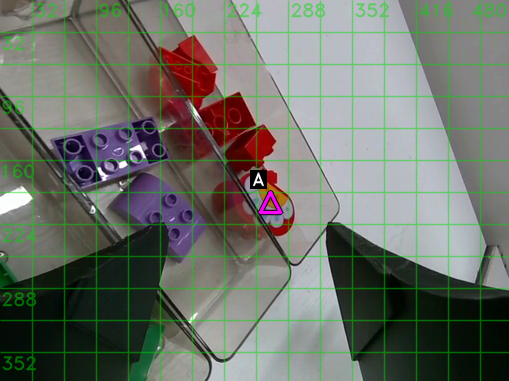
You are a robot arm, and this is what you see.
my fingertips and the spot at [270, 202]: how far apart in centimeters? 10.3 cm
